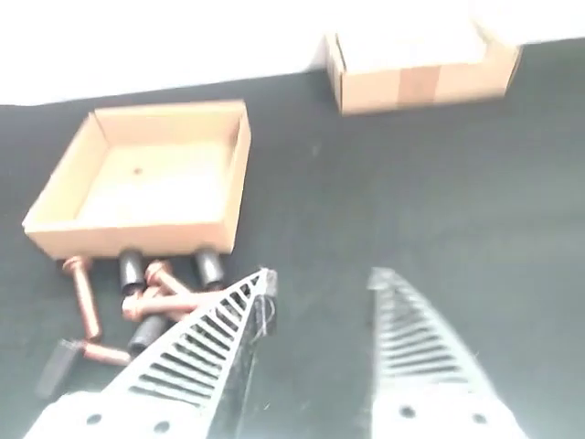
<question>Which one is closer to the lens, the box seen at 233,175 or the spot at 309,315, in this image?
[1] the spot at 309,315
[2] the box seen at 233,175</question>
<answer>1</answer>
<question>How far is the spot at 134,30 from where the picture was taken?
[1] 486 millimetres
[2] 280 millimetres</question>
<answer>1</answer>
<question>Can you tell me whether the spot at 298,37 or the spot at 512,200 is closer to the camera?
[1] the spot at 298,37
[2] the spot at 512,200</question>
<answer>2</answer>
